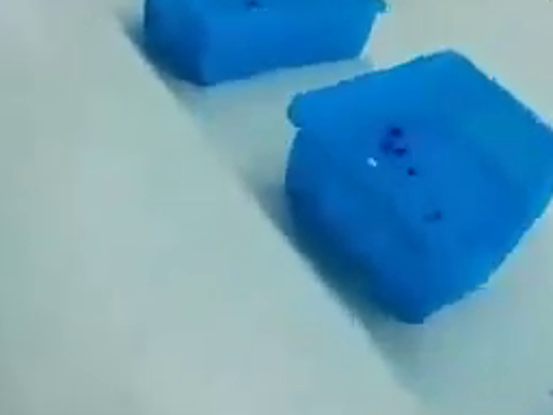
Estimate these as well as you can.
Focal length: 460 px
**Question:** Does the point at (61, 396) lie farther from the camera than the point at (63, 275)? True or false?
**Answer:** False

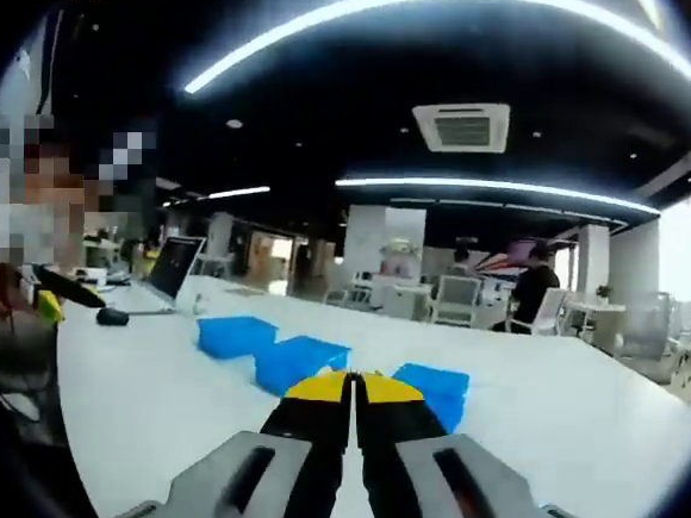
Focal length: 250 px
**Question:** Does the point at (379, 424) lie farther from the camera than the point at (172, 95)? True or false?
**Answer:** False

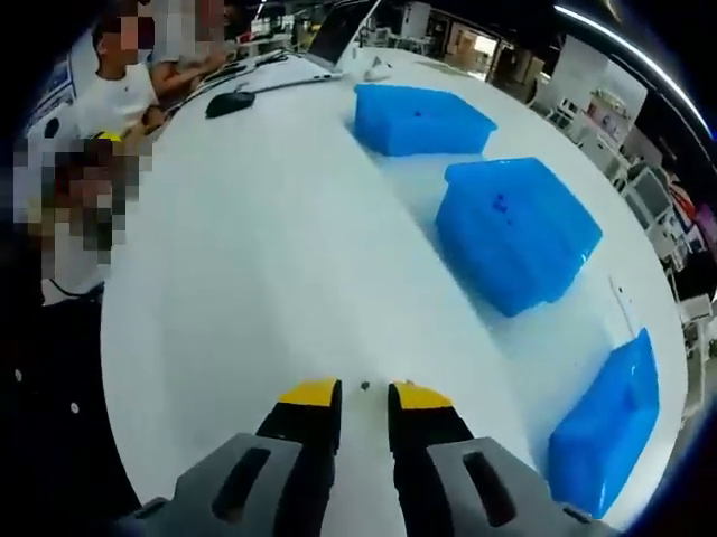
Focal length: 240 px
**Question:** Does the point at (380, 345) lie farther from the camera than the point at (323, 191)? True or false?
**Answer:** False

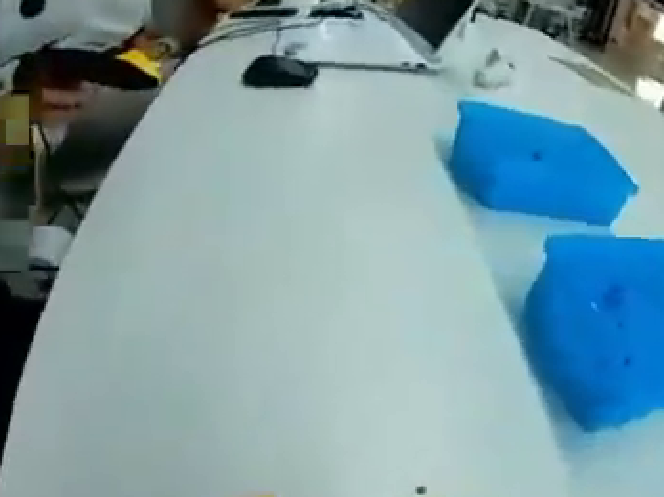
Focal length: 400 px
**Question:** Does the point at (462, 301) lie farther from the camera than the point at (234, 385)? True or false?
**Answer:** True

